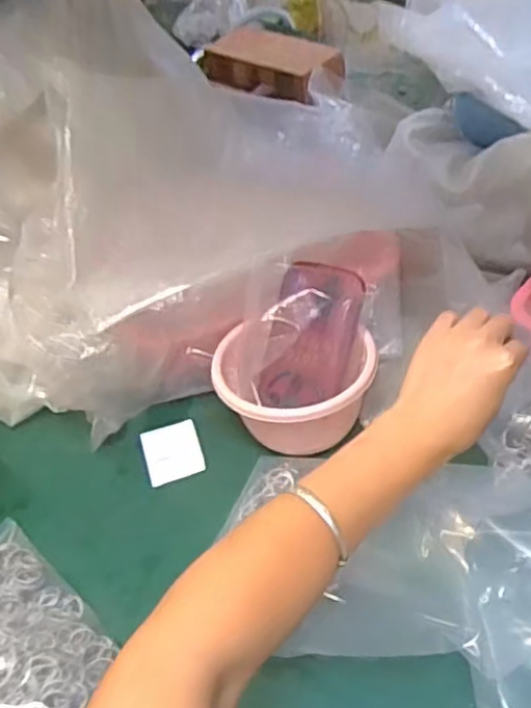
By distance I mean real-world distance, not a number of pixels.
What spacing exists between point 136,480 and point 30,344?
154 millimetres

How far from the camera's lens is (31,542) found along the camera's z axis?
59.5 centimetres

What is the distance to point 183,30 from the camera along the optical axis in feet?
4.63

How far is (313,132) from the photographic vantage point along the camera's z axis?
0.82 m

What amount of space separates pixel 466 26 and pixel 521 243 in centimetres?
23.2

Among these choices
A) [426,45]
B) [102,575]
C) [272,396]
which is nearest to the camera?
[102,575]

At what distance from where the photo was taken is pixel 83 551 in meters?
0.58

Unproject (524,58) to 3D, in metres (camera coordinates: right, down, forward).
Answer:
(0.269, -0.291, 0.725)

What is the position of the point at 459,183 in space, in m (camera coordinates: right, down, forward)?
(0.212, -0.174, 0.741)

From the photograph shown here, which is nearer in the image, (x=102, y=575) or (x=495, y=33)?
(x=102, y=575)

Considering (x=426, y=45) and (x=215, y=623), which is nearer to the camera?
(x=215, y=623)

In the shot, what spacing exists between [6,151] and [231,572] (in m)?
0.58

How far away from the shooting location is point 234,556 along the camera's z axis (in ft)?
1.08

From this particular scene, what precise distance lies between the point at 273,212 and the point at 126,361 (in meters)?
0.26

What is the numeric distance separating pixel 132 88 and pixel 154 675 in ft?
1.92

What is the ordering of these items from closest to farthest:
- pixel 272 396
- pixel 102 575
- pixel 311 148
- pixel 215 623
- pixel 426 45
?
pixel 215 623, pixel 102 575, pixel 272 396, pixel 426 45, pixel 311 148

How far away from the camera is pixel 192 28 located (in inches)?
55.35

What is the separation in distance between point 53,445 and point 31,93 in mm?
338

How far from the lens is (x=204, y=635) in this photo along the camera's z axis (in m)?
0.30

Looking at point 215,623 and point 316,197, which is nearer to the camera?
point 215,623

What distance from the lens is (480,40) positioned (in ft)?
2.45

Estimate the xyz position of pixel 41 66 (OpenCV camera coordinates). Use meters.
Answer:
(-0.209, -0.261, 0.733)

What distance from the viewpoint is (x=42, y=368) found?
63.0 centimetres
